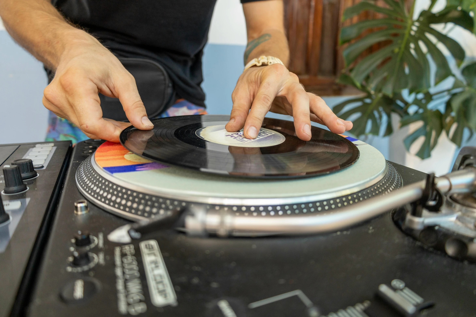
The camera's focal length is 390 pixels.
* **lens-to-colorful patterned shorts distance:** 28 in.
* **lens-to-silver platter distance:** 13 in.
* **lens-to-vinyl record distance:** 17 in.
